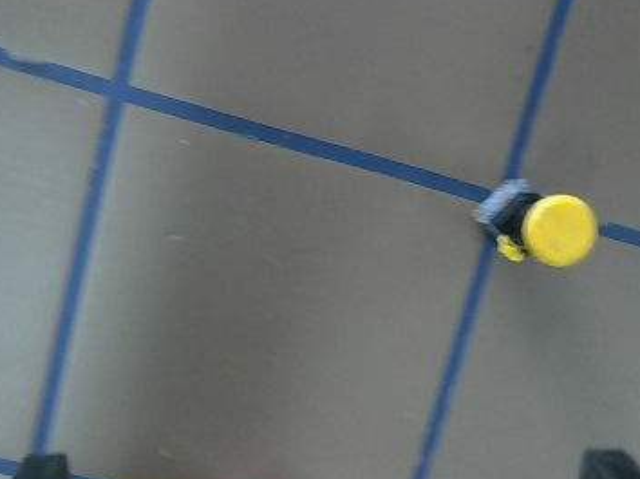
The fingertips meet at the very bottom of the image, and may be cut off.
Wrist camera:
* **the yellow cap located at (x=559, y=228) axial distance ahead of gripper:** 29.0 centimetres
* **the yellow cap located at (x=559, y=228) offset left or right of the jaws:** 13.7 centimetres to the right
